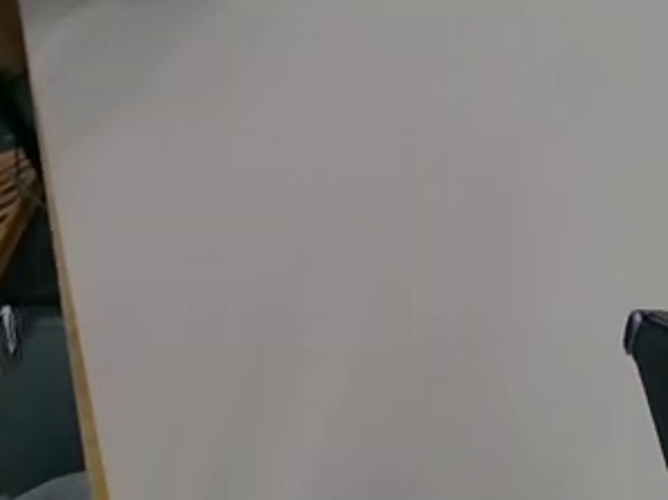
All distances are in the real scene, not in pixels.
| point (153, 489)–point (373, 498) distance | 7 cm |
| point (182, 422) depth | 29 cm |
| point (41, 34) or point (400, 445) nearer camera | Point (400, 445) |
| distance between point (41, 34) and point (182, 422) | 37 cm |
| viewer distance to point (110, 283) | 36 cm |
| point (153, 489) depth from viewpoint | 27 cm |
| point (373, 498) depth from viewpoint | 24 cm |
